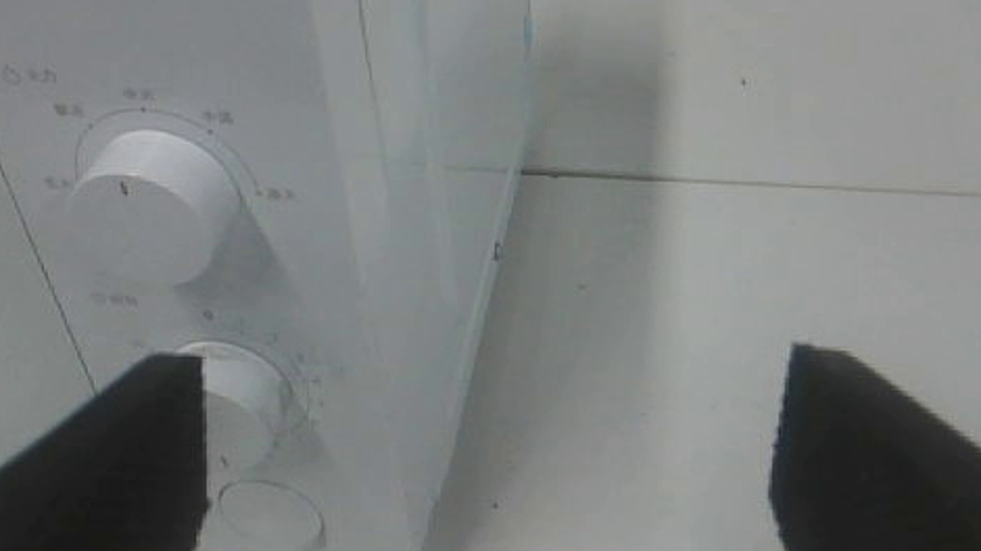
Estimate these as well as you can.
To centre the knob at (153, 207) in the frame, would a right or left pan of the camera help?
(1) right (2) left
2
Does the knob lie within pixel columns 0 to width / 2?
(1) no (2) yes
2
